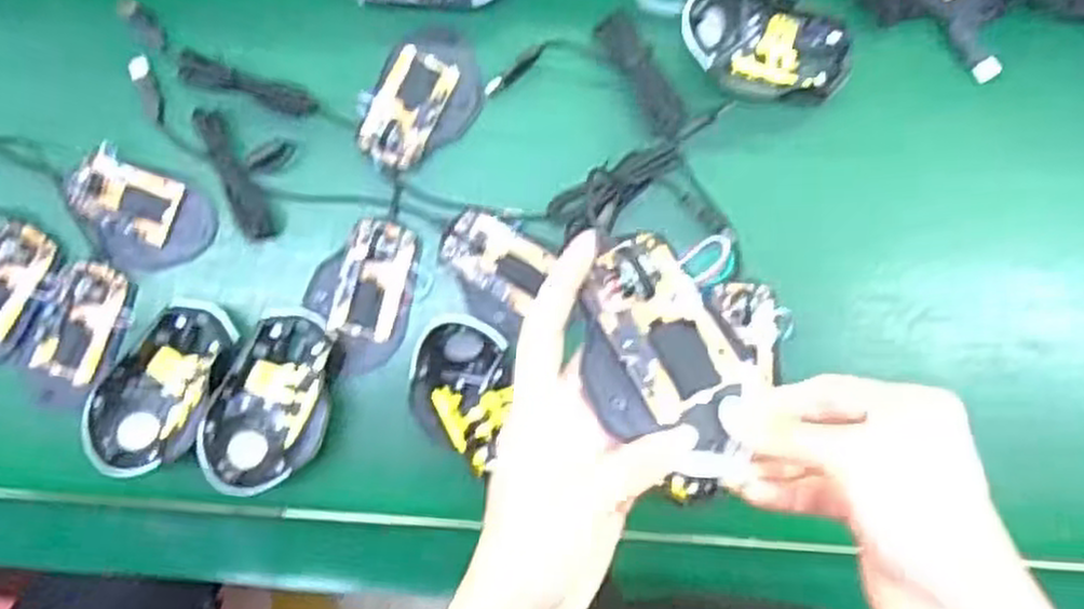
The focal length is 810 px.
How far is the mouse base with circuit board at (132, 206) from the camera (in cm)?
57.8
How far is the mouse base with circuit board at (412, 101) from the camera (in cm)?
57.9
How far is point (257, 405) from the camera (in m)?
0.534
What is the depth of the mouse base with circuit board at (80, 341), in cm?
57.4
